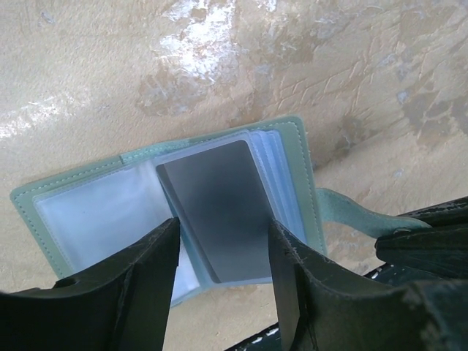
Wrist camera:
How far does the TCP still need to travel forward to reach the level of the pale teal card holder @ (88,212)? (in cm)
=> 0.9 cm along the approach axis.
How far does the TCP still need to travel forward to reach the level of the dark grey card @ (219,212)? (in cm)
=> 0.9 cm along the approach axis.
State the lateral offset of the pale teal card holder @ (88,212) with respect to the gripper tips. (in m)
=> 0.074 m left, more or less.
